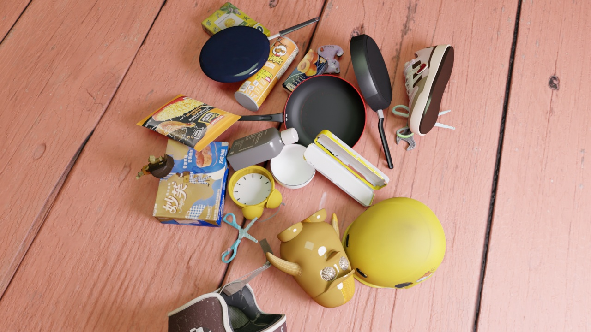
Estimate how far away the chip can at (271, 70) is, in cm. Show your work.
Edge pixels: (290, 39), (243, 106)
True span parallel to the image plane ≈ 22.7 cm
Span in the image = √((290 − 243)² + (106 − 39)²) = 82 px
Focal length ≈ 420 px
Distance from the camera = focal length × true span / span in the image = 420 × 22.7 / 82 = 116.3 cm
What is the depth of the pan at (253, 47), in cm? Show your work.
Edge pixels: (200, 66), (319, 18)
True span parallel to the image plane ≈ 35.3 cm
Span in the image = √((319 − 200)² + (66 − 18)²) = 128 px
Distance from the camera = focal length × true span / span in the image = 420 × 35.3 / 128 = 115.8 cm
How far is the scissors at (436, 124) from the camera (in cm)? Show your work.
Edge pixels: (398, 136), (453, 126)
True span parallel to the image plane ≈ 15.0 cm
Span in the image = √((453 − 398)² + (136 − 126)²) = 56 px
Distance from the camera = focal length × true span / span in the image = 420 × 15.0 / 56 = 112.5 cm
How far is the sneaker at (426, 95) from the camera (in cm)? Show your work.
Edge pixels: (439, 44), (412, 133)
True span parallel to the image plane ≈ 24.6 cm
Span in the image = √((439 − 412)² + (133 − 44)²) = 93 px
Distance from the camera = focal length × true span / span in the image = 420 × 24.6 / 93 = 111.1 cm
